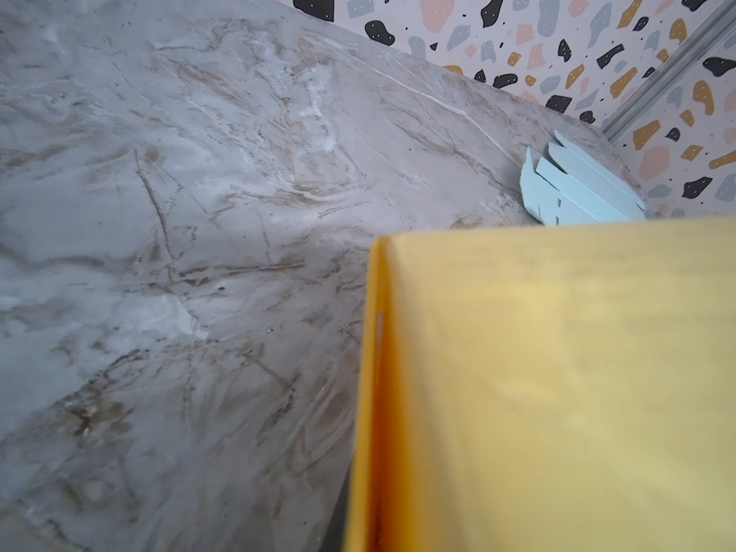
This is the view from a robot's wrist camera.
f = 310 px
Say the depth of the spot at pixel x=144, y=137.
About 23.6 cm.
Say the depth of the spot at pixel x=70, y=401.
About 14.7 cm.
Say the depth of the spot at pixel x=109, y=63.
About 26.0 cm.
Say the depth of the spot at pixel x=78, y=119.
About 22.4 cm.
